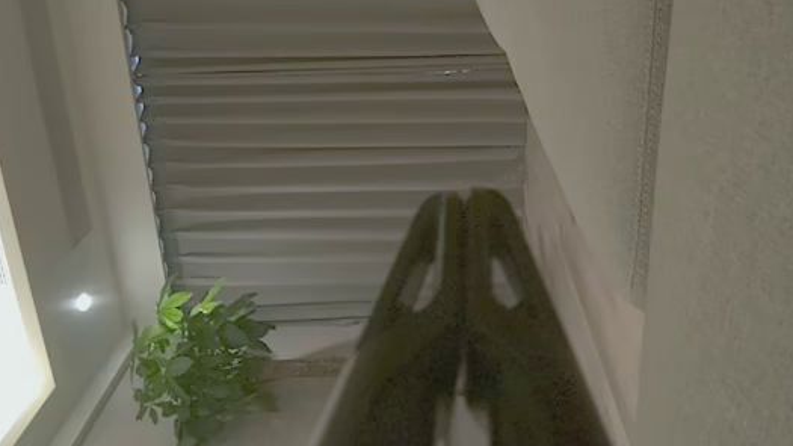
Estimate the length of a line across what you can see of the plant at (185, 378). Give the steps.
True size ≈ 64.2 cm
Edge pixels: (141, 414), (257, 321)
Apparent size = √((257 − 141)² + (414 − 321)²) = 149 px
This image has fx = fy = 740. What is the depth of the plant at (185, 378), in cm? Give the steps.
Depth = focal length × true size / apparent size = 740 × 64.2 / 149 = 318.8 cm
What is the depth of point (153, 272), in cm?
416.3
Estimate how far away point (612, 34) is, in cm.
61.4
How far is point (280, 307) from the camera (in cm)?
431.5
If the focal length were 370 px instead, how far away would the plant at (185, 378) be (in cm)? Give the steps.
Depth = focal length × true size / apparent size = 370 × 64.2 / 149 = 159.4 cm
